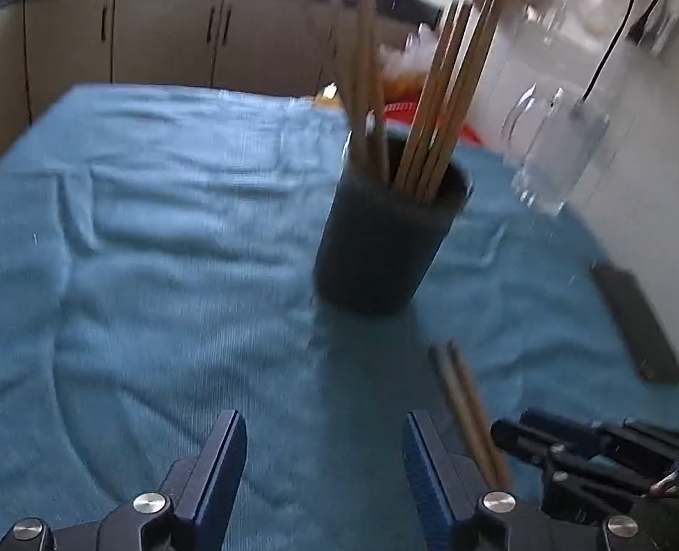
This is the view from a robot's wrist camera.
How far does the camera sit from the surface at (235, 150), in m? 0.41 m from the camera.
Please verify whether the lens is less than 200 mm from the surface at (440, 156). nope
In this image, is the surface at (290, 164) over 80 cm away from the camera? nope
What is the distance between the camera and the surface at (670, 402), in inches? 12 in.
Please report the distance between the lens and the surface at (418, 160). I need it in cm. The camera is 27 cm from the surface at (418, 160).
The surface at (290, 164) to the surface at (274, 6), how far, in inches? I'd say 43 in.
